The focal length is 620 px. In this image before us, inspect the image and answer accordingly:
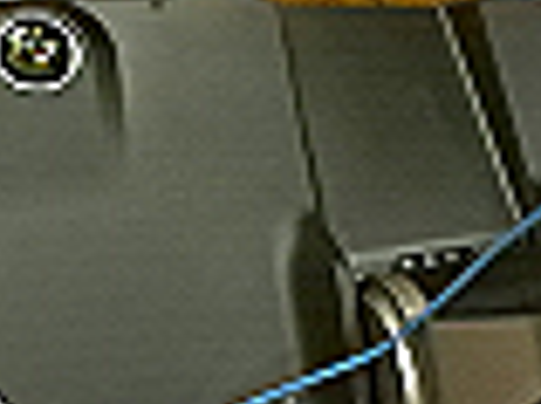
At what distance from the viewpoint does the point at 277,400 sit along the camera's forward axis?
40.4cm

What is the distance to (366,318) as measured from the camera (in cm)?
38.0

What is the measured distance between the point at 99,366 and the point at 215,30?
0.25 meters

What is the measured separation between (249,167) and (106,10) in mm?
155

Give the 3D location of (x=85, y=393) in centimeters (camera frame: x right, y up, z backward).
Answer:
(-10.7, -11.3, -40.3)

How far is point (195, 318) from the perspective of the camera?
0.42 metres

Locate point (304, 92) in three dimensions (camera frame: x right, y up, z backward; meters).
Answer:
(0.029, 0.092, -0.521)

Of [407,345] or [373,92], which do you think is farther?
[373,92]

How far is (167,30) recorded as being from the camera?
47.2 centimetres

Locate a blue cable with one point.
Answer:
[530,208]

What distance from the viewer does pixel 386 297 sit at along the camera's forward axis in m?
0.37

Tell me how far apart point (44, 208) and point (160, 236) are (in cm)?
7.3

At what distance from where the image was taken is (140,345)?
0.41m

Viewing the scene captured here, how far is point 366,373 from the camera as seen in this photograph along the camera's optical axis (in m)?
0.38

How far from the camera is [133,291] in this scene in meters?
0.42

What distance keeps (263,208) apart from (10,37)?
0.649 ft
